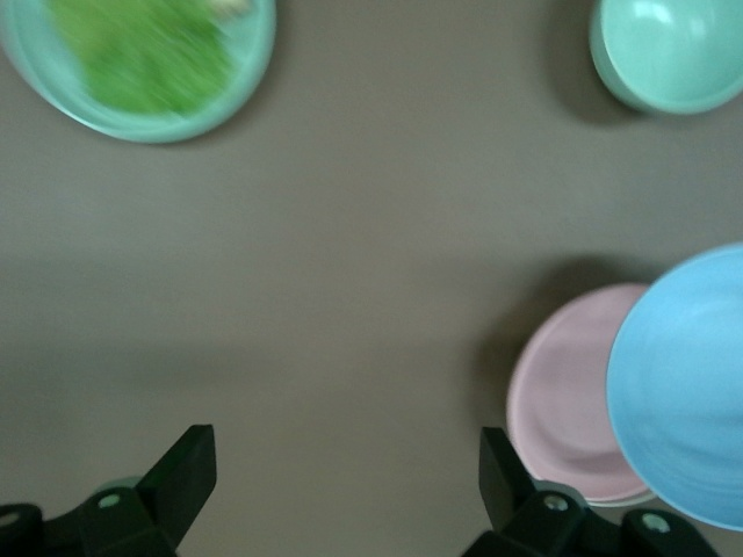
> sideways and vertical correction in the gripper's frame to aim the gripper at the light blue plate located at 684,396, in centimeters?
Right: 27.0 cm / down: 5.1 cm
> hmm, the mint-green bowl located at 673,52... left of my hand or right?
Right
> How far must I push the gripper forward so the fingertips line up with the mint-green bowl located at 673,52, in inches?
About 8.9 in
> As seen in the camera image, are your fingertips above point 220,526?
Yes
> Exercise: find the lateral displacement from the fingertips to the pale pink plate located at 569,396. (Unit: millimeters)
Right: 182 mm
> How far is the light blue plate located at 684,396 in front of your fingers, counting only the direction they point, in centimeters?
About 20.8 cm
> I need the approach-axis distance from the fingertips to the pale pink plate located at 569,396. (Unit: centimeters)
About 22.9 cm
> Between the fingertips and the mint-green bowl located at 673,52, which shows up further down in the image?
The fingertips
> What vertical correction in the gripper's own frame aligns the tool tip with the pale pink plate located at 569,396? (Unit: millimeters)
Down: 58 mm
